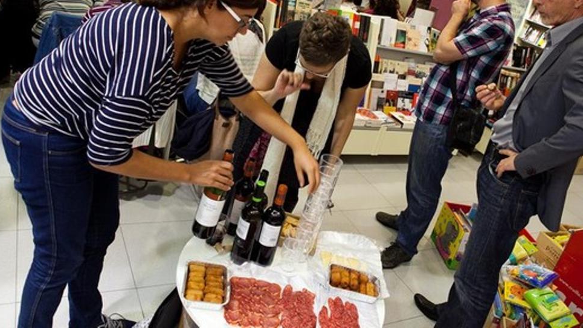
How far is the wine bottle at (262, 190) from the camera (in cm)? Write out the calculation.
Opposite edges: (263, 169), (262, 211)
Actual span ≈ 14.1 cm
Span in pixels = √((263 - 262)² + (211 - 169)²) = 42 px
Focal length ≈ 480 px
Distance from the camera = focal length · actual span / span in pixels = 480 · 14.1 / 42 = 161.1 cm
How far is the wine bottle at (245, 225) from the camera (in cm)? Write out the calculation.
Opposite edges: (257, 196), (237, 264)
Actual span ≈ 24.5 cm
Span in pixels = √((257 - 237)² + (264 - 196)²) = 71 px
Distance from the camera = focal length · actual span / span in pixels = 480 · 24.5 / 71 = 165.6 cm
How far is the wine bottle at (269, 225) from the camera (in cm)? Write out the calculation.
Opposite edges: (284, 184), (259, 265)
Actual span ≈ 28.6 cm
Span in pixels = √((284 - 259)² + (265 - 184)²) = 85 px
Distance from the camera = focal length · actual span / span in pixels = 480 · 28.6 / 85 = 161.5 cm
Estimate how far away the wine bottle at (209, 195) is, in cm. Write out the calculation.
Opposite edges: (227, 149), (201, 239)
Actual span ≈ 31.0 cm
Span in pixels = √((227 - 201)² + (239 - 149)²) = 94 px
Distance from the camera = focal length · actual span / span in pixels = 480 · 31.0 / 94 = 158.3 cm
